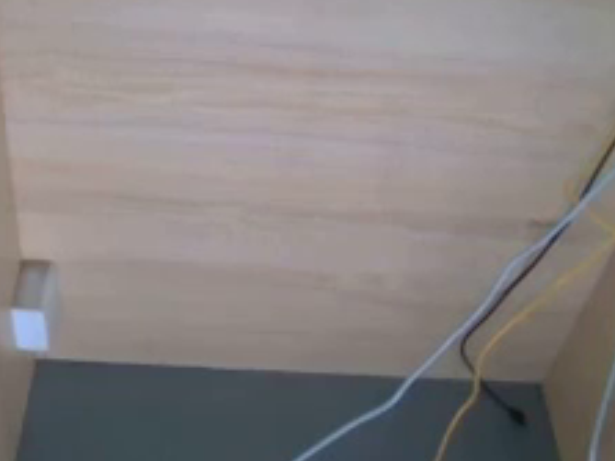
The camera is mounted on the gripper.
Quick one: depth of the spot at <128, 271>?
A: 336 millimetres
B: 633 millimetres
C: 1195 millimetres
C
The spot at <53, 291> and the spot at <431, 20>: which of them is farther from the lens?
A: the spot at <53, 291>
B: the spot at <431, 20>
A
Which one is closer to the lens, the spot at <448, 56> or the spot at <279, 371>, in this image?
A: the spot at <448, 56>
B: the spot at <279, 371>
A
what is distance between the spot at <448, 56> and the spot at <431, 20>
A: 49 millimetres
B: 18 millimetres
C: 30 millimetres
A
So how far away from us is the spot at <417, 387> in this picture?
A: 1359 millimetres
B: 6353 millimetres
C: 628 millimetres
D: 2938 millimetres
A
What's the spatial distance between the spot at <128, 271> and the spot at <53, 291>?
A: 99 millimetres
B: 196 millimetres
A
